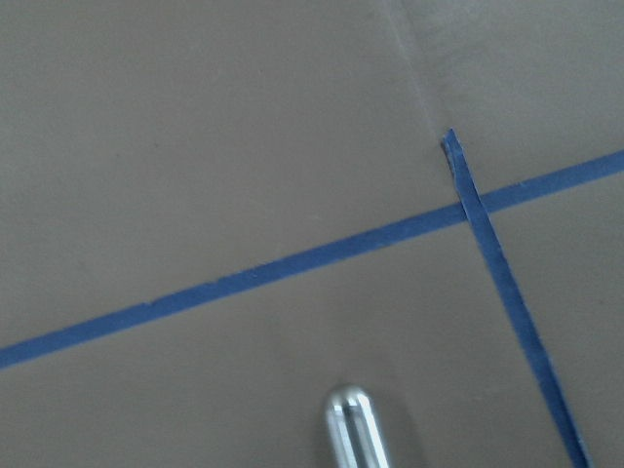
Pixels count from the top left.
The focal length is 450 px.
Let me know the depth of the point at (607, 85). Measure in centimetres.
Roughly 23.1 centimetres.

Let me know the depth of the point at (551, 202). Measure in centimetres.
Roughly 22.2 centimetres.

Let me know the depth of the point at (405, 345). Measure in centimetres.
Roughly 21.5 centimetres.

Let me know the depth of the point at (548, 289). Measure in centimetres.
Roughly 21.4 centimetres.

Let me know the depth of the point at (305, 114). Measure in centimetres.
Roughly 24.1 centimetres.

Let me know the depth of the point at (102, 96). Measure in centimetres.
Roughly 25.3 centimetres.

